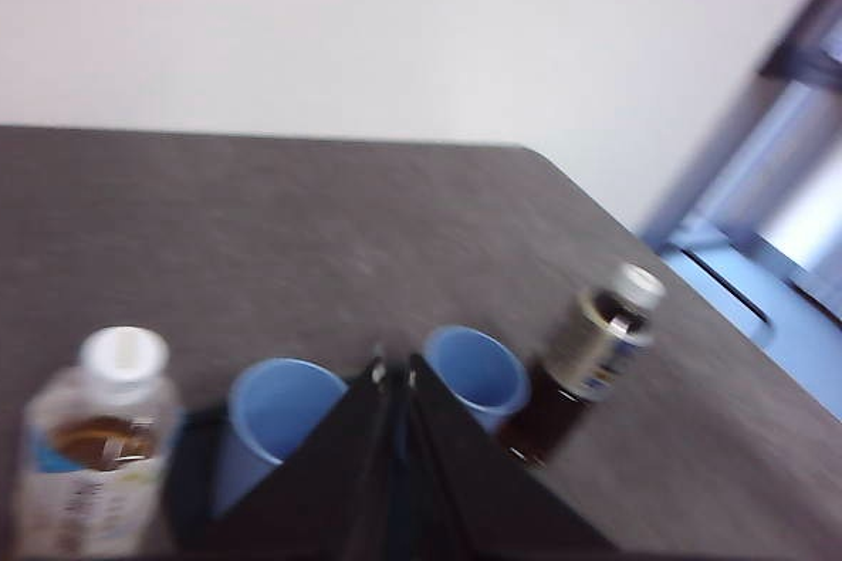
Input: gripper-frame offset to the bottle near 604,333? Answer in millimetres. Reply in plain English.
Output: In the gripper frame, the offset from the fingertips to the bottle near 604,333 is 158 mm to the right, 184 mm down and 332 mm forward.
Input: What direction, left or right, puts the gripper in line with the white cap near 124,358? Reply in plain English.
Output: Aligning the TCP with the white cap near 124,358 requires a shift to the left.
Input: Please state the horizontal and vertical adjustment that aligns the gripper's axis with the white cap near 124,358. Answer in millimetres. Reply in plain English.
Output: The sideways and vertical offset from the gripper's axis to the white cap near 124,358 is 117 mm to the left and 79 mm down.
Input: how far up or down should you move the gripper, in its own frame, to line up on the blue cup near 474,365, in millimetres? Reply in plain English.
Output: In the gripper's own frame, the vertical correction needed to align with the blue cup near 474,365 is 236 mm down.
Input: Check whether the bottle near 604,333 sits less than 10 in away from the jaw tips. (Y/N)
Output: N
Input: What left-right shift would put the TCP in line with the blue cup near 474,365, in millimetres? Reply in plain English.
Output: The lateral shift required before the jaws line up with the blue cup near 474,365 is 64 mm to the right.
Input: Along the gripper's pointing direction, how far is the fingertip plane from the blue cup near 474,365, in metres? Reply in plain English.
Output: Along where the gripper points, the separation between its tips and the blue cup near 474,365 is 0.365 m.
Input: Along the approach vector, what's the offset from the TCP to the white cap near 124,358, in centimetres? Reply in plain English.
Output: To be level with the white cap near 124,358, the gripper must still advance 13.1 cm.
